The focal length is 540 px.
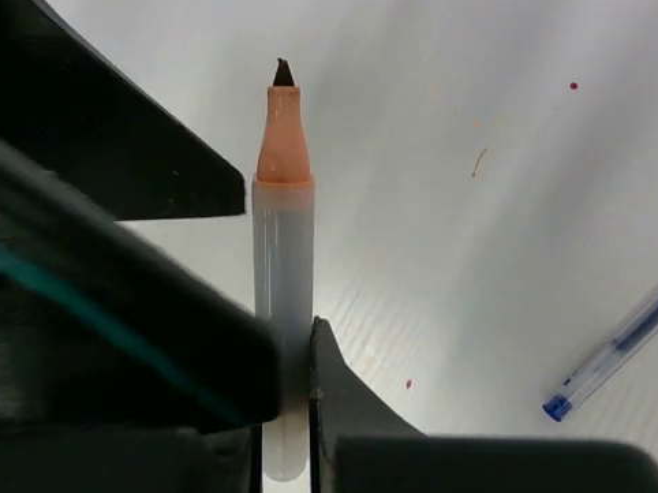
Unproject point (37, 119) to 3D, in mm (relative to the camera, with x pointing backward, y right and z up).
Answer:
(-132, -74, 32)

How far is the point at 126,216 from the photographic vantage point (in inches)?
5.69

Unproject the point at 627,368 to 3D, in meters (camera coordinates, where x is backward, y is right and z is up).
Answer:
(-0.198, 0.108, -0.044)

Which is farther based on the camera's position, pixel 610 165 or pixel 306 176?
pixel 610 165

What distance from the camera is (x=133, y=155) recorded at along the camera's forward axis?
13.9cm

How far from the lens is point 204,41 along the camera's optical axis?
28.8 centimetres

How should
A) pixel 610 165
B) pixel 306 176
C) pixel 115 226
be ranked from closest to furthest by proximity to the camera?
pixel 115 226, pixel 306 176, pixel 610 165

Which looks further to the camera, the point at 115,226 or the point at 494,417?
the point at 494,417

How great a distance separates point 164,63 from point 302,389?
238 mm

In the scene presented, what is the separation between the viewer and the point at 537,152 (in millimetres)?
218

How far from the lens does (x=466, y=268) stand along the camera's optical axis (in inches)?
8.81

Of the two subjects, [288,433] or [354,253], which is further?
[354,253]

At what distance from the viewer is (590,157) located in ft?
0.690

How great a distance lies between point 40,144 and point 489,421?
18.7 cm

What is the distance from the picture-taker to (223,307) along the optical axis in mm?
61

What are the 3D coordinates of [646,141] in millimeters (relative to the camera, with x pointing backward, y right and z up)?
(-203, 117, 39)

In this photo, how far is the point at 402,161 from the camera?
239 millimetres

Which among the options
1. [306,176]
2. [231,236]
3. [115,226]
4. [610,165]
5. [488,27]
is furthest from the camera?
[231,236]

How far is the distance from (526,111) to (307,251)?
0.143 metres

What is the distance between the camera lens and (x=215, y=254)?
273mm

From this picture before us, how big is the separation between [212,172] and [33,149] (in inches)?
1.82

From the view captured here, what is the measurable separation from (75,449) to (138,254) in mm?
25

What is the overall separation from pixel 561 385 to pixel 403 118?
5.03 inches
